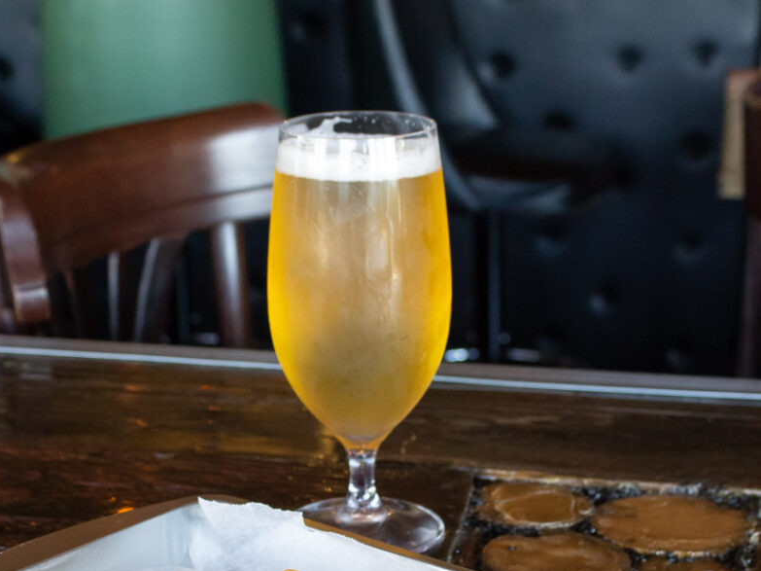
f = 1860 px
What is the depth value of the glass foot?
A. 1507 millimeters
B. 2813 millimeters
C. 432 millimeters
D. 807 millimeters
D
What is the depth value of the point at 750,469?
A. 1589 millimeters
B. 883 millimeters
B
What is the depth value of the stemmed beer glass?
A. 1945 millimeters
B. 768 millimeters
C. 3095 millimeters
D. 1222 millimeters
B
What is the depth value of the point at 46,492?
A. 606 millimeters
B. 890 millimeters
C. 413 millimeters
B
